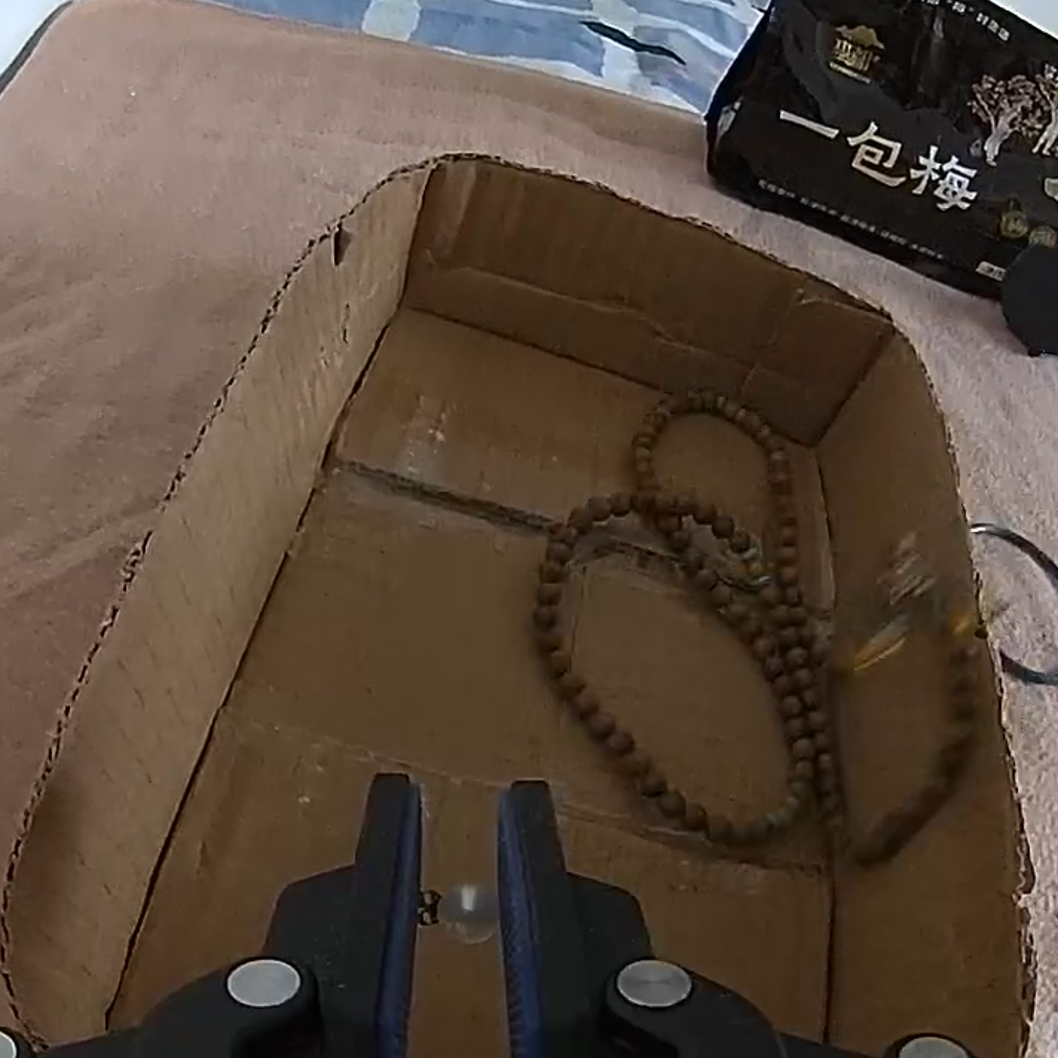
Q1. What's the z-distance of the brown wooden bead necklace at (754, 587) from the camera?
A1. 252 millimeters.

